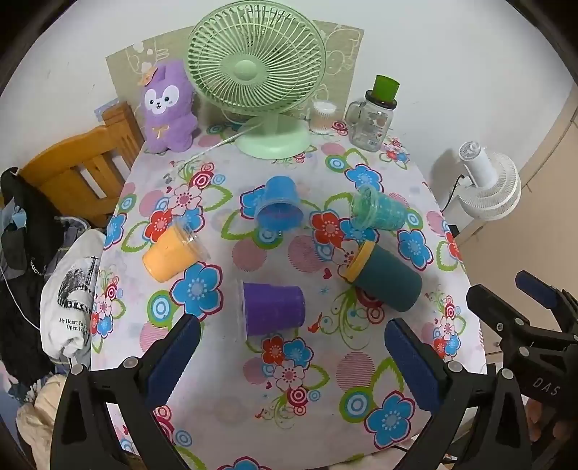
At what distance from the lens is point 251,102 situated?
0.943 ft

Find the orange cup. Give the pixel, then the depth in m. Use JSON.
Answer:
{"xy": [170, 259], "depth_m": 0.270}

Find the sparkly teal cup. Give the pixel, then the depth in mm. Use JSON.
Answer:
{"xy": [379, 210], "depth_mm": 318}

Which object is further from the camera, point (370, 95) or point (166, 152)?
point (166, 152)

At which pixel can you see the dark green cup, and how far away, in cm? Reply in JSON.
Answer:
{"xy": [387, 280], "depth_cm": 27.9}

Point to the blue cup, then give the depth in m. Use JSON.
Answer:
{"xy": [278, 210], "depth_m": 0.364}

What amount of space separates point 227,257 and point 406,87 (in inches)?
24.94

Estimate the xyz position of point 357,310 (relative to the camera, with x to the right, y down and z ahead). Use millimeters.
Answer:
(97, 85, 308)

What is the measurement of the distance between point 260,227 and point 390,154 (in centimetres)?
38.5

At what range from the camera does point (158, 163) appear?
420mm

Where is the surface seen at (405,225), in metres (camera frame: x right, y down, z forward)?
(0.219, -0.052, 0.384)

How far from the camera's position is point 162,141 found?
0.397 m

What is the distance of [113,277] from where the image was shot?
29.7 centimetres

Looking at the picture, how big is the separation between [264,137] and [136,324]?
43.7 cm

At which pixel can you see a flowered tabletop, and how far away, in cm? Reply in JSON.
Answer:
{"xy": [289, 416], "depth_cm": 23.6}

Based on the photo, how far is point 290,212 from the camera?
1.166 ft

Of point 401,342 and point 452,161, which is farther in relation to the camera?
point 452,161

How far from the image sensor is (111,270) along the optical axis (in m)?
0.301

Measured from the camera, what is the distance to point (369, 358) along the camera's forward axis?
0.277 metres

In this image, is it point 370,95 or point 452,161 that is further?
point 452,161

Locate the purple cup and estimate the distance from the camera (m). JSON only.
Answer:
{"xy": [273, 313], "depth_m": 0.242}

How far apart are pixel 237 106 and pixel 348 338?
39.8 centimetres

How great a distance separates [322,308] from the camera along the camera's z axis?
0.307 metres
